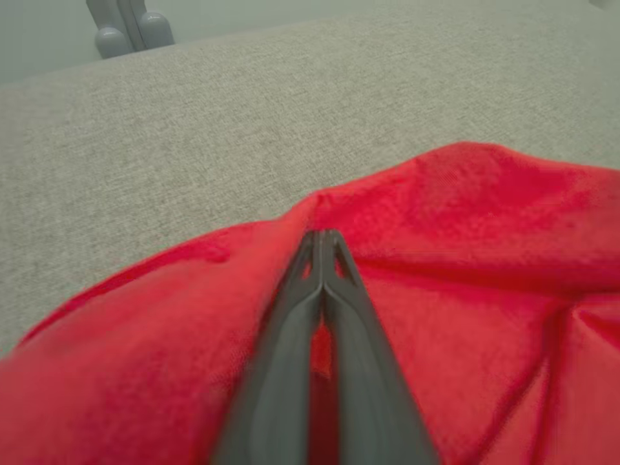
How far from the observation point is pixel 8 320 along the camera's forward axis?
0.335 ft

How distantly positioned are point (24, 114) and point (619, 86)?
0.388m

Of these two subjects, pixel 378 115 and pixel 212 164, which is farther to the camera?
pixel 378 115

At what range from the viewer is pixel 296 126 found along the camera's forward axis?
161 mm

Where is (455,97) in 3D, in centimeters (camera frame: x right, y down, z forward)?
(8.7, -8.1, 18.5)

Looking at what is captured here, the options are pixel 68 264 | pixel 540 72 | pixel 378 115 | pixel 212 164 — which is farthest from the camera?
pixel 540 72

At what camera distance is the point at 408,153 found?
156mm

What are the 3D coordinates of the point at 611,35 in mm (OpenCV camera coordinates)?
(281, -183, 270)

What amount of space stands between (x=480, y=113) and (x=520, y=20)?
0.547 feet

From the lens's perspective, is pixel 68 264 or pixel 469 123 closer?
pixel 68 264

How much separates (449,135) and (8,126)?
0.228 meters

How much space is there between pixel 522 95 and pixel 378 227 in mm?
156

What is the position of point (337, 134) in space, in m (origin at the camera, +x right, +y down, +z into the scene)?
(0.014, -0.050, 0.160)

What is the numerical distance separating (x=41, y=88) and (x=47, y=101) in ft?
0.051

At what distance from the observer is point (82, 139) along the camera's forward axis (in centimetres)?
14.7

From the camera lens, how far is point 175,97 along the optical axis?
169mm

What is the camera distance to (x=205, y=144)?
0.491ft

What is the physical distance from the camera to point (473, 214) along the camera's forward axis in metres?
0.122

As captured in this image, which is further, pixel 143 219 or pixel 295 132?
pixel 295 132

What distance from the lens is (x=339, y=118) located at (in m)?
0.166

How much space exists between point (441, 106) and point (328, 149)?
7.9 cm

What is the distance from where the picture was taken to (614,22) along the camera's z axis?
0.959ft

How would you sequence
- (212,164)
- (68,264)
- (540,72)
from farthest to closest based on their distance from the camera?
(540,72), (212,164), (68,264)
